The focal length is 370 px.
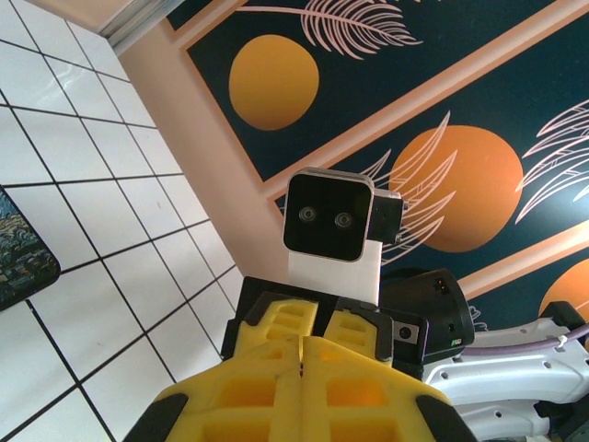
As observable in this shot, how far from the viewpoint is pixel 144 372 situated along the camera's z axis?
1.287ft

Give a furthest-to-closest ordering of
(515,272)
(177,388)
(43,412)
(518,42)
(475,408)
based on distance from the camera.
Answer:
(515,272) > (518,42) > (475,408) > (43,412) > (177,388)

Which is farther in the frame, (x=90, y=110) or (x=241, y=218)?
(x=241, y=218)

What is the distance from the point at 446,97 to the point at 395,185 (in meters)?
0.179

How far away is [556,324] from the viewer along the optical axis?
13.67 inches

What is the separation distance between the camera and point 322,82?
0.687m

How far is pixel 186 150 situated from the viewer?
75.2 cm

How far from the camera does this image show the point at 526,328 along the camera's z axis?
1.131 feet

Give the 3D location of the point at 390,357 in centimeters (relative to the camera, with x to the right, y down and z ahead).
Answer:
(3.6, 4.9, 13.3)

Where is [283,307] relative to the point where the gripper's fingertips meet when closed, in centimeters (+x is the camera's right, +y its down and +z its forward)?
(-0.5, 0.2, 6.5)

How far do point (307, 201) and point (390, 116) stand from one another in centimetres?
55.7

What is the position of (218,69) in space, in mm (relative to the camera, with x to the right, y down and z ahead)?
(-148, -306, 722)

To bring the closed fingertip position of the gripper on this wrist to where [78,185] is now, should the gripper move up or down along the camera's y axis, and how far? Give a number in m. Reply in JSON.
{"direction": "up", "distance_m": 0.080}

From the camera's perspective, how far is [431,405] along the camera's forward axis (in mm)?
61

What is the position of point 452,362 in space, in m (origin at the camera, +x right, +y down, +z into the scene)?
(0.135, 0.118, 0.305)

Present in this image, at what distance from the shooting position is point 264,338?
0.132 m

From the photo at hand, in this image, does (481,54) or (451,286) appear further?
(481,54)

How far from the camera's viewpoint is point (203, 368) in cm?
47.8

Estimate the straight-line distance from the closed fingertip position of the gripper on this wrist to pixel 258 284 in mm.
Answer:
96

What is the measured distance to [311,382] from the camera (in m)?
0.068

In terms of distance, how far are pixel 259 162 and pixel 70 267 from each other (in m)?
0.429

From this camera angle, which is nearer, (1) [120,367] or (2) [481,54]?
(1) [120,367]

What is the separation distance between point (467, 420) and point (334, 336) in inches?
12.52

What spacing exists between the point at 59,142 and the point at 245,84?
1.228 feet

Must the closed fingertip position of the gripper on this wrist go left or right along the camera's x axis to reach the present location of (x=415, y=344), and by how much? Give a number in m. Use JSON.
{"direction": "right", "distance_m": 0.061}

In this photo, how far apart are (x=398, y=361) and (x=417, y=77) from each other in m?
0.596

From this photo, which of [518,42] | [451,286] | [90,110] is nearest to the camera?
[451,286]
